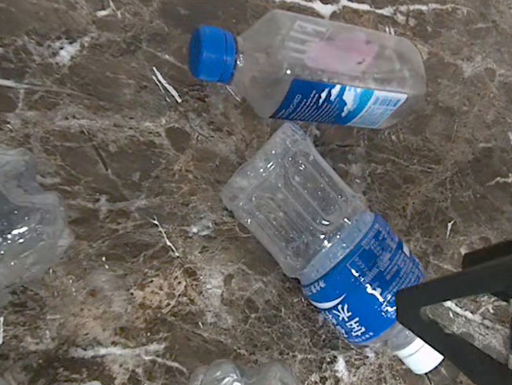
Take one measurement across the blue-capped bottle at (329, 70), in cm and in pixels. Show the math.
Physical size ~ 16.3 cm
Endpoints: (189, 53), (425, 83)
Size in pixels = sqrt((425 - 189)**2 + (83 - 53)**2) = 238 px
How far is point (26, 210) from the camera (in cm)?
22.5
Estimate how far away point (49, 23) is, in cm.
31.1
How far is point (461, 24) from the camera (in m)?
0.515
